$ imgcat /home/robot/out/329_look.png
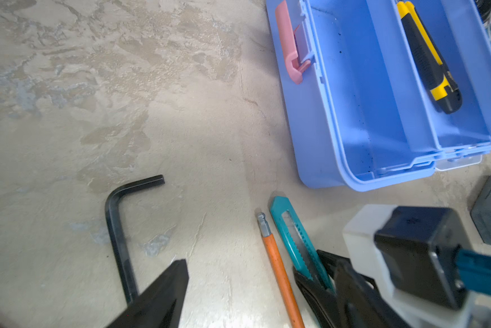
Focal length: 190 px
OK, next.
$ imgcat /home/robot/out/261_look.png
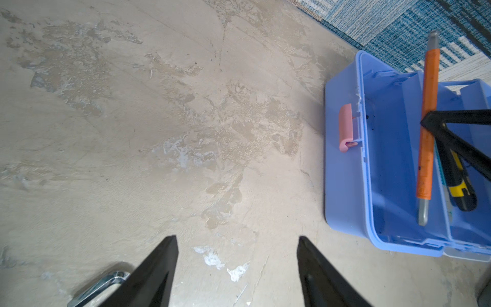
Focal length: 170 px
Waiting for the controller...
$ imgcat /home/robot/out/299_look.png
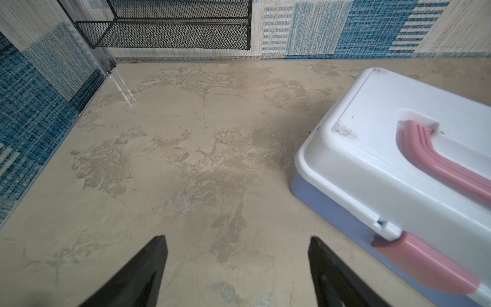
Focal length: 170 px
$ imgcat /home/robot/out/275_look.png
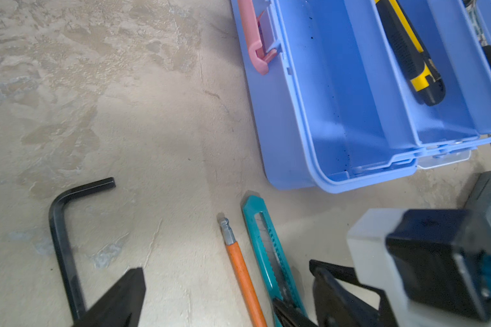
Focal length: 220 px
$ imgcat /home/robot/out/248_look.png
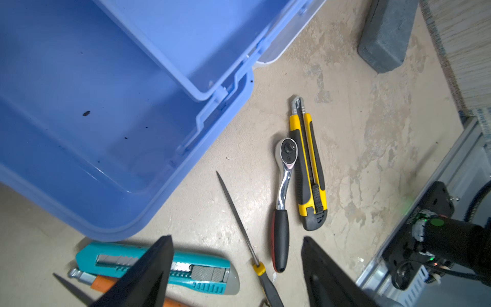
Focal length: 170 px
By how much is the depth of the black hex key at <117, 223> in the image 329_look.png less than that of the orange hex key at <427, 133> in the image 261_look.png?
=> 4.9 cm
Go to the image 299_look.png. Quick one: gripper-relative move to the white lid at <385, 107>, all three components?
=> right by 14.7 cm / up by 4.7 cm / forward by 10.2 cm
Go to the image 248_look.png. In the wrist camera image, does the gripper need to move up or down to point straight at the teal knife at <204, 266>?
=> down
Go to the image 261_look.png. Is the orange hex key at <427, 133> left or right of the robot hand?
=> right
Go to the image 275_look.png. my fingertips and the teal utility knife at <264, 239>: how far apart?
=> about 12.6 cm
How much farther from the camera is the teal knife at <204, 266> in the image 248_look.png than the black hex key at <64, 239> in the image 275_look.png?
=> 2.8 cm
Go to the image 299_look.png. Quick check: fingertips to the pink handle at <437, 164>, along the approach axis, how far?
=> about 4.7 cm
